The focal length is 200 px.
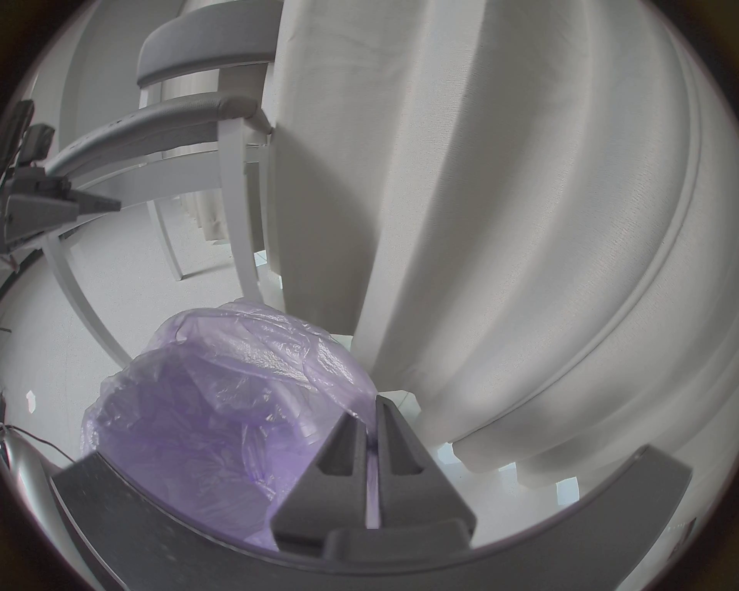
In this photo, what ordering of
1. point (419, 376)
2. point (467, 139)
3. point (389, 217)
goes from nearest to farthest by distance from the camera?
1. point (467, 139)
2. point (389, 217)
3. point (419, 376)

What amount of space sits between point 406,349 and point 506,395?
0.14 meters

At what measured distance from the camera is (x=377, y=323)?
25.8 centimetres

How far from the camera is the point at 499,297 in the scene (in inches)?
6.77

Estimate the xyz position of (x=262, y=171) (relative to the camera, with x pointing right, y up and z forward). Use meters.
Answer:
(-0.270, 0.316, 0.420)

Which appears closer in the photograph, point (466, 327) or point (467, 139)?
point (467, 139)

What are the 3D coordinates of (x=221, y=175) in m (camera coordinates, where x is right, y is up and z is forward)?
(-0.146, 0.119, 0.150)

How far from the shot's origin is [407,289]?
0.648ft

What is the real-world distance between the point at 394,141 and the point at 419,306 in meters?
0.20

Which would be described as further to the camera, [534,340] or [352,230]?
[352,230]

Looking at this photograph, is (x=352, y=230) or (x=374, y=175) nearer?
(x=374, y=175)

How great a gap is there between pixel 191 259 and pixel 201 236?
0.21m

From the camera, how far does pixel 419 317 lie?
226 millimetres

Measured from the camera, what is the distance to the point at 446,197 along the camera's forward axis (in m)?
0.14

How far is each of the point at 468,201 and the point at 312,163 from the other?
0.21 metres

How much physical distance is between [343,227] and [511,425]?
362mm

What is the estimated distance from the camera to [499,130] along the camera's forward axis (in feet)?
0.34

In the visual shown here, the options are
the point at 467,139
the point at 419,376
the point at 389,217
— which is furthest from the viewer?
the point at 419,376

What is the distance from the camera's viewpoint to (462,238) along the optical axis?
164 mm

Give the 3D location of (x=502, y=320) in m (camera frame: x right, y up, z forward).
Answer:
(0.129, -0.024, 0.168)

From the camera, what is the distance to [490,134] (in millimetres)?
107

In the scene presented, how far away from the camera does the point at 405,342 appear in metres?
0.26

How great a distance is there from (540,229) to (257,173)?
2.117 ft
